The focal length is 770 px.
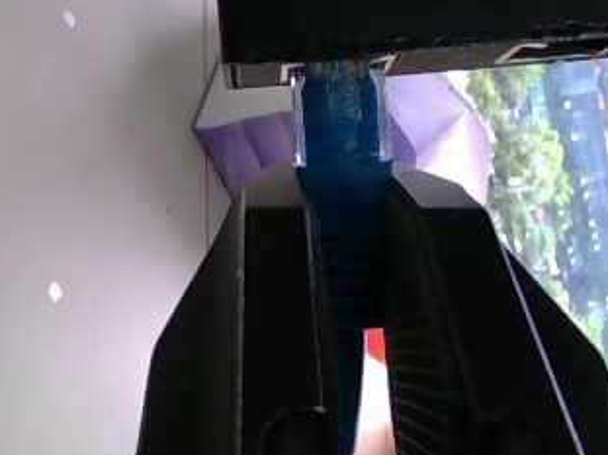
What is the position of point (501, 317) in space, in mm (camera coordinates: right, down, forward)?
(17, 8, 70)

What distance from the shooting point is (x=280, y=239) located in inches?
3.15

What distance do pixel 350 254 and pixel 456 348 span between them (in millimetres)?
26

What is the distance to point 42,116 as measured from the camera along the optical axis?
26.9 centimetres

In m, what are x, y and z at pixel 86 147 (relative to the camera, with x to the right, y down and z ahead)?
(-0.085, -0.031, 0.294)

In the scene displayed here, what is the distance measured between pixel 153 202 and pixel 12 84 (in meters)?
0.095

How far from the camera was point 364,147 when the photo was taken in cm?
9.3

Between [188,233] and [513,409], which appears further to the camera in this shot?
[188,233]

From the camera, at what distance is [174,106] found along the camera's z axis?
36.2 centimetres

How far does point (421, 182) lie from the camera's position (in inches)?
3.63

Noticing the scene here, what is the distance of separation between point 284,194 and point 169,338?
26 millimetres

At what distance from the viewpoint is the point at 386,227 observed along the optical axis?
0.092 meters

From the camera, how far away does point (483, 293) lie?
0.236 feet

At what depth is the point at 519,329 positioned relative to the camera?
7.0 centimetres

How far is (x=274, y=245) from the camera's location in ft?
0.261

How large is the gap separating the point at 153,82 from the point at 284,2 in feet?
0.889

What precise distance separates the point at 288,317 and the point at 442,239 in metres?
0.019

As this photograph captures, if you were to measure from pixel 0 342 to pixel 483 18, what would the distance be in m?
0.201

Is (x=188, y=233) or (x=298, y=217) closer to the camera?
(x=298, y=217)

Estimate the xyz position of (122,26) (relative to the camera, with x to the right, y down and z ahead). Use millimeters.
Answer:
(-79, -88, 325)
